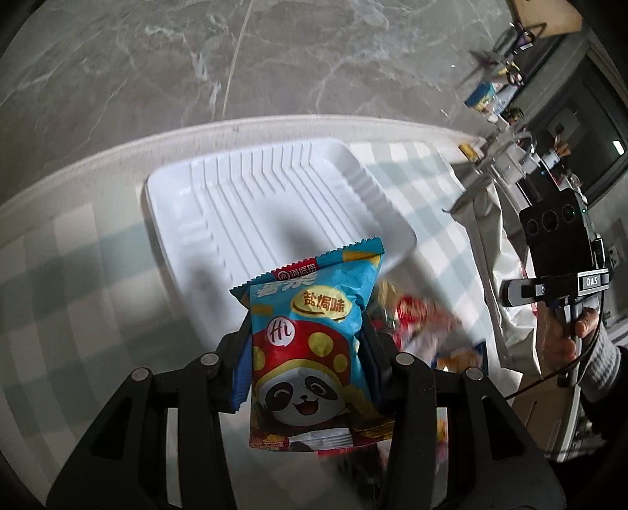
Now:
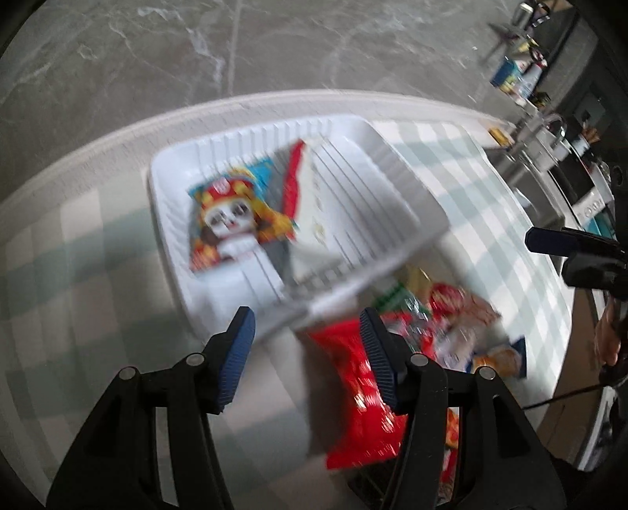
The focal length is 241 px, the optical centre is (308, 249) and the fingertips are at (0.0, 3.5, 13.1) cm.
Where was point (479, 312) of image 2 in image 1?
[441, 320]
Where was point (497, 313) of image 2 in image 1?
[458, 319]
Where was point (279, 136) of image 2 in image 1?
[265, 158]
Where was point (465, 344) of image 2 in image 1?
[429, 348]
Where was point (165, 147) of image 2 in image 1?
[160, 167]
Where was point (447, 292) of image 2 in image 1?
[412, 303]
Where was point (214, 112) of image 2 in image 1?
[207, 134]
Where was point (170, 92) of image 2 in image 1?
[167, 112]
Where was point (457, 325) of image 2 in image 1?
[422, 331]
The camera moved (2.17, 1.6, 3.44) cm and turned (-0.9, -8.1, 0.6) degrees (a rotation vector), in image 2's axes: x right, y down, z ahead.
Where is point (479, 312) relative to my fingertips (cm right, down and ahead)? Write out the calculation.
In image 1: (441, 320)
Lens distortion: too large to triangulate
Depth ≈ 22.5 cm
Right of the camera ≈ 20.2 cm
Down from the camera ≈ 7.5 cm
Offset = (right, down, depth) - fingertips = (20.2, 7.5, 22.5) - (0.0, 3.5, 13.1) = (20.2, 4.0, 9.4) cm
Between the fingers? no
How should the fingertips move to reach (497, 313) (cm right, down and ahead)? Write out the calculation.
In image 1: (458, 319)
Lens distortion: too large to triangulate
Depth ≈ 22.3 cm
Right of the camera ≈ 23.5 cm
Down from the camera ≈ 7.9 cm
Offset = (right, down, depth) - fingertips = (23.5, 7.9, 22.3) - (0.0, 3.5, 13.1) = (23.5, 4.4, 9.2) cm
Between the fingers? no
